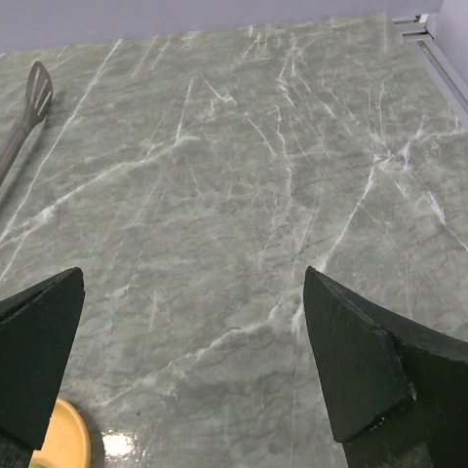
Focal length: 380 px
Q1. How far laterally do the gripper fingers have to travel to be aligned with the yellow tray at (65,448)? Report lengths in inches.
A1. It's 2.8 in to the left.

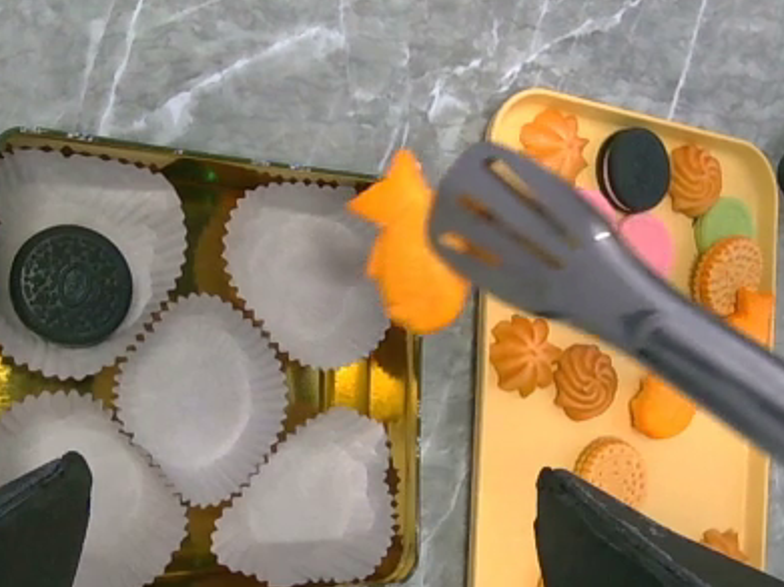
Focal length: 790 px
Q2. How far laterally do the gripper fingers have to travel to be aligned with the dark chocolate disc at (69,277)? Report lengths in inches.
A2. It's 3.9 in to the left.

